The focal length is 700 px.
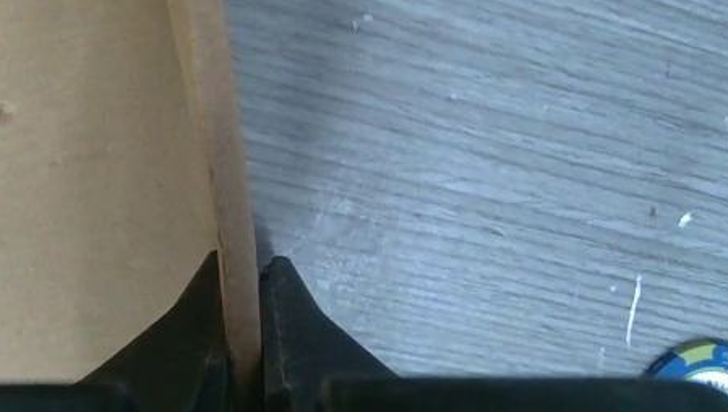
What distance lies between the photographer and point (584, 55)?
16.8 centimetres

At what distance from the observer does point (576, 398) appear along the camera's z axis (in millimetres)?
36

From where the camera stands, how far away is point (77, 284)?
145mm

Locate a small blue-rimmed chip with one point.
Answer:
[717,375]

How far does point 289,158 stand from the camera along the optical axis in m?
0.153

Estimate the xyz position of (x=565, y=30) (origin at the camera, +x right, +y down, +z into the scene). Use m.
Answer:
(0.045, -0.040, 0.165)

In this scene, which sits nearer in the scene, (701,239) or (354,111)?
(354,111)

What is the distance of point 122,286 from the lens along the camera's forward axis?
14.7 cm

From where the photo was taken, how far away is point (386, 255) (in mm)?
163

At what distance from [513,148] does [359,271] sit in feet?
0.148

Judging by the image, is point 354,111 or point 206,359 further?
point 354,111

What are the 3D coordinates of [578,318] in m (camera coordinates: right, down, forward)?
(0.051, 0.027, 0.180)

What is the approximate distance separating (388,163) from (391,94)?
15mm

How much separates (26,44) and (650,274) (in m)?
0.154

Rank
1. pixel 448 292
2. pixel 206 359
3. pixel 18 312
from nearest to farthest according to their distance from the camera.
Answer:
1. pixel 206 359
2. pixel 18 312
3. pixel 448 292

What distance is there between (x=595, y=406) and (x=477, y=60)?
0.133m

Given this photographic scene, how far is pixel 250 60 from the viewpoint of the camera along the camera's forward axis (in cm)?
14.7

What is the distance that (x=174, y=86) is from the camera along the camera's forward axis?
0.469ft
